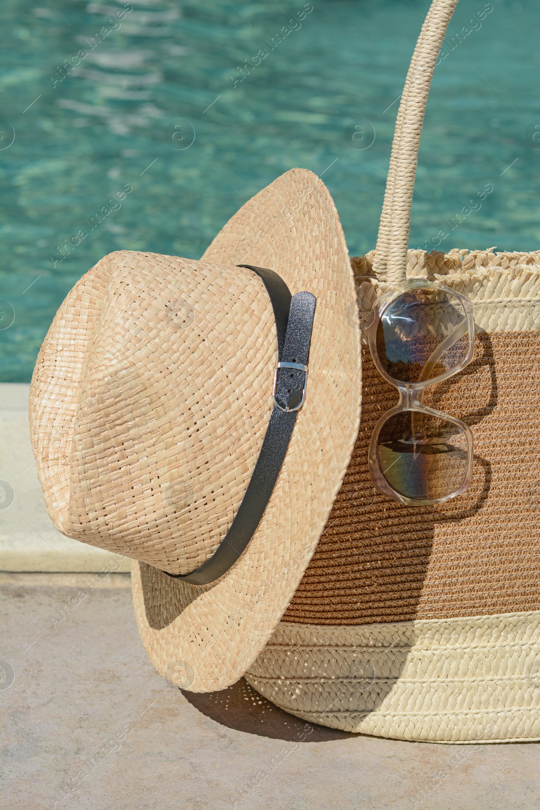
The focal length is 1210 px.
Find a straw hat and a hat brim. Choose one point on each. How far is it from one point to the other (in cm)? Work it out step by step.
Straw hat: pixel (200, 424), depth ≈ 74.5 cm
Hat brim: pixel (310, 464), depth ≈ 73.4 cm
Offset across the image ≈ 7.1 cm
Depth offset = 74.5 - 73.4 = 1.1 cm
Straight-line distance = sqrt(offset across the image^2 + depth offset^2) = sqrt(7.1^2 + 1.1^2) = 7.2 cm
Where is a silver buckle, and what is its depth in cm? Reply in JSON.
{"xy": [275, 385], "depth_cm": 75.0}
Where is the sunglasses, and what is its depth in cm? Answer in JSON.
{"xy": [411, 366], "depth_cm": 77.3}
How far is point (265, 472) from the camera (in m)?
0.751
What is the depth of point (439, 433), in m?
0.781
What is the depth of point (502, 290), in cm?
80.9
